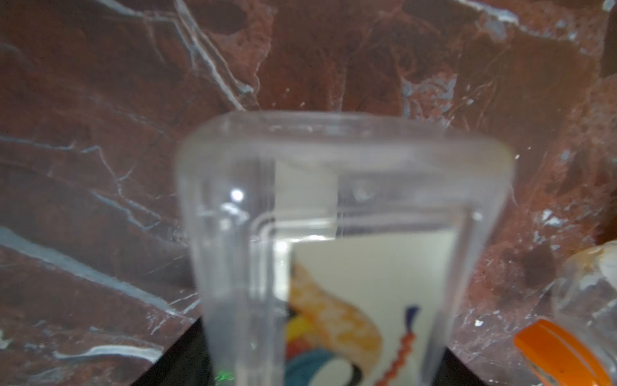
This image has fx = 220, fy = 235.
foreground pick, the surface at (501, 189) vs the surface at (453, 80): surface at (453, 80)
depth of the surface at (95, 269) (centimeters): 9.3
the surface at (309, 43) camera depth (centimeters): 7.7
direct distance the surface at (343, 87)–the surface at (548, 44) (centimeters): 8.8
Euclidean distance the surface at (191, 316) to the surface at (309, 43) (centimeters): 12.5
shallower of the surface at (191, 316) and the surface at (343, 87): surface at (343, 87)
